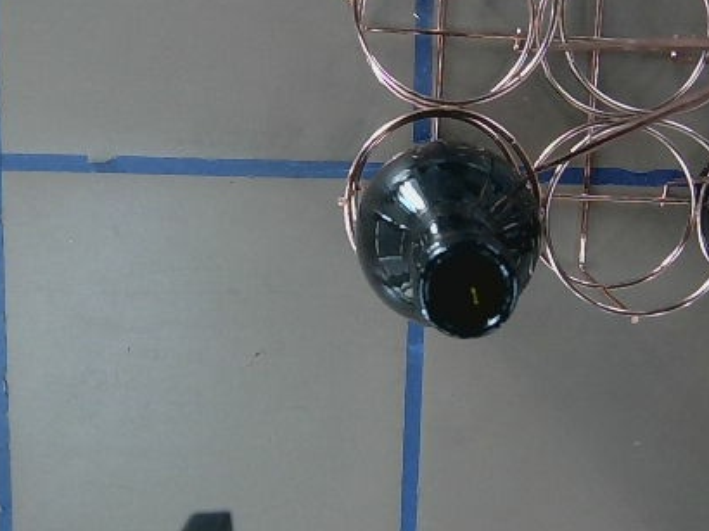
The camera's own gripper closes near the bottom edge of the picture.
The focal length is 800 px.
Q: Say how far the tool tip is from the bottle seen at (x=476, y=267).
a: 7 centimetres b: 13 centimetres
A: a: 7 centimetres
